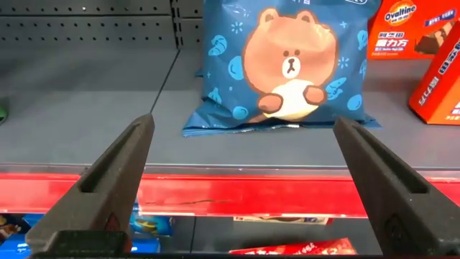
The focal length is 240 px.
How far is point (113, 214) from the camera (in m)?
0.077
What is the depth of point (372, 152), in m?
0.094
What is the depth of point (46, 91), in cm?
29.3
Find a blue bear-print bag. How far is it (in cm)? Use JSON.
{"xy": [288, 65], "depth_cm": 19.5}
